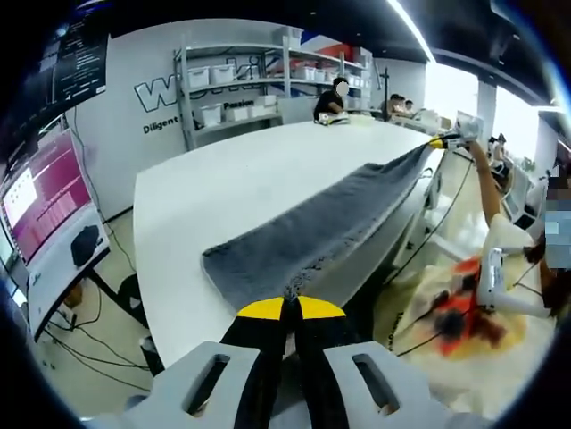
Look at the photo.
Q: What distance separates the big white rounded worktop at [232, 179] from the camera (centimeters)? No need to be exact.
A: about 64cm
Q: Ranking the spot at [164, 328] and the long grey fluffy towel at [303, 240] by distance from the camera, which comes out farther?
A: the long grey fluffy towel at [303, 240]
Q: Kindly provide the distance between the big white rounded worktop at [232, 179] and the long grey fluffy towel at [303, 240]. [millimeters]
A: about 394mm
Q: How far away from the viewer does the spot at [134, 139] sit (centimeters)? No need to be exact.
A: about 176cm
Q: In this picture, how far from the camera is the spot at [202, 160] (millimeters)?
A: about 853mm
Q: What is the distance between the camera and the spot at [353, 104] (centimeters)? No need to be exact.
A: about 371cm
